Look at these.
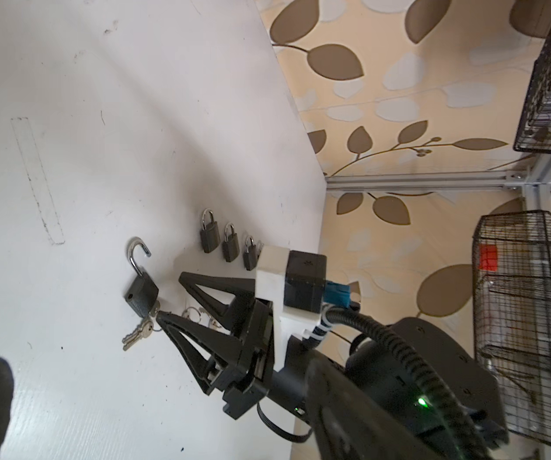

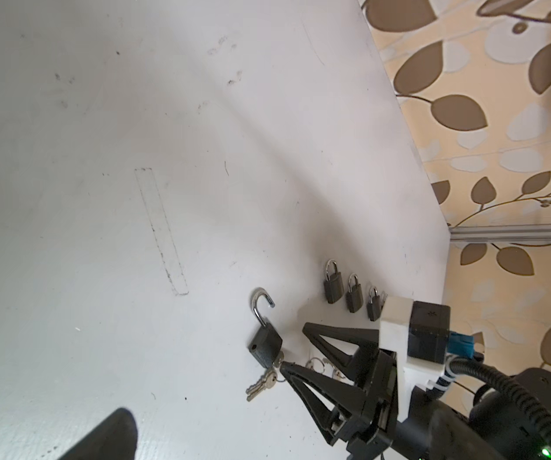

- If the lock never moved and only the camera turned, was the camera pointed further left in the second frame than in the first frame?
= yes
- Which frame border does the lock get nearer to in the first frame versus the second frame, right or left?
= left
